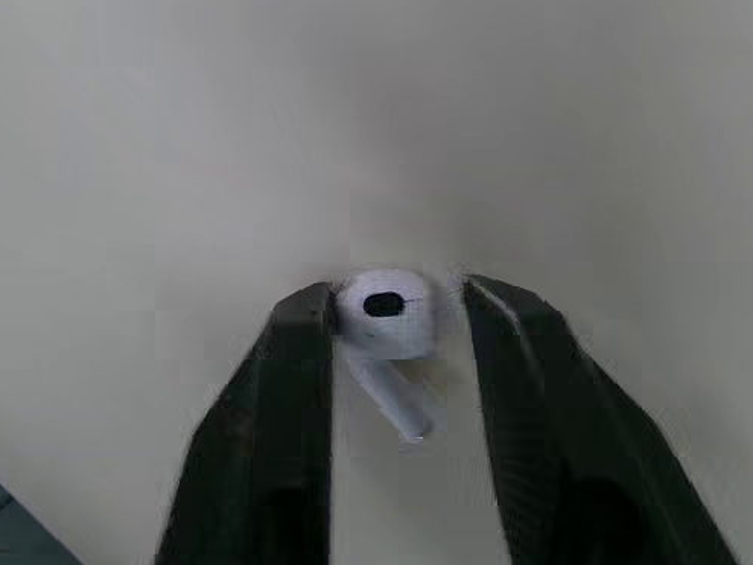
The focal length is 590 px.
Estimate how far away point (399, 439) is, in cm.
11.2
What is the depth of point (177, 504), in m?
0.06
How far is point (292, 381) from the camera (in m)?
0.07
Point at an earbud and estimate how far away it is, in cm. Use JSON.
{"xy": [384, 314], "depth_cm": 9.6}
